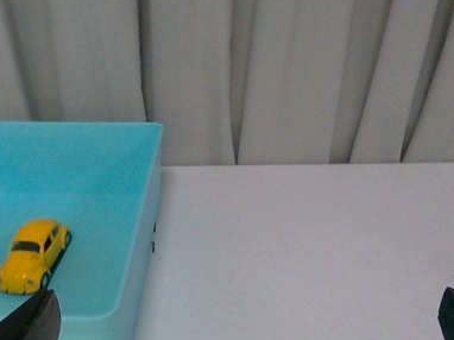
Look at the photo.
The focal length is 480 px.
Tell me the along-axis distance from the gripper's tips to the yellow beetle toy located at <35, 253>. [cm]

About 28.0cm along the axis.

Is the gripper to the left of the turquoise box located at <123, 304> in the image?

no

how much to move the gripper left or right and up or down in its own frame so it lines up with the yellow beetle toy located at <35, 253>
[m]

It's 0.163m left and 0.205m down.

